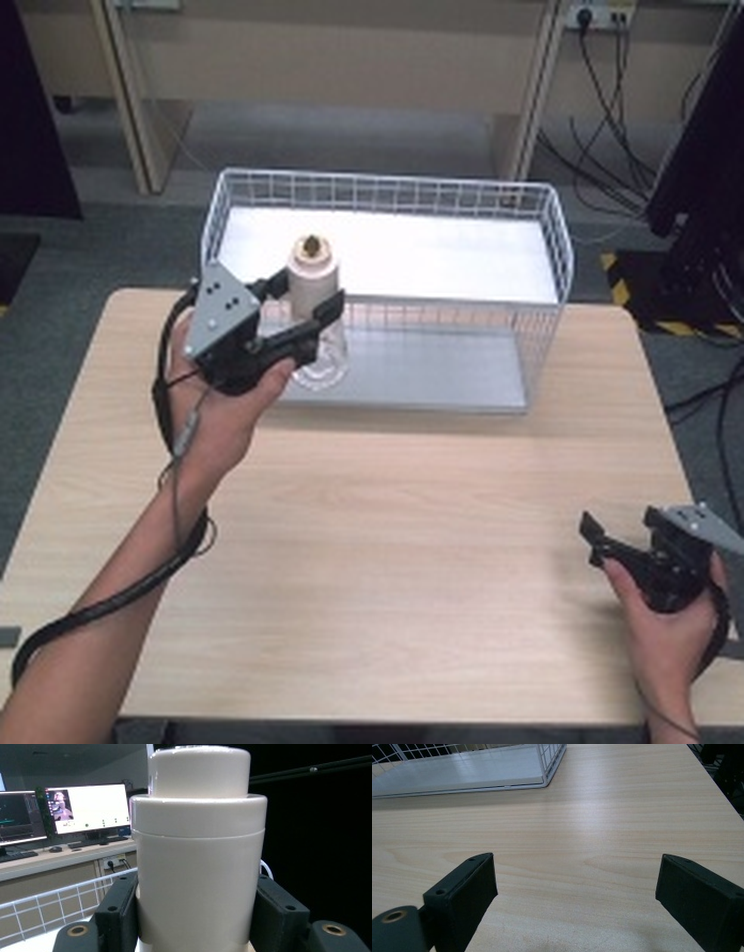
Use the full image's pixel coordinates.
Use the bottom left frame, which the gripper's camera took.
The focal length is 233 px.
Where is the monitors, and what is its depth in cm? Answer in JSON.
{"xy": [89, 808], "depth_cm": 182.9}
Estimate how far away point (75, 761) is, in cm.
460.7
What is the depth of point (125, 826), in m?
1.987
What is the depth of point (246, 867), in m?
0.072
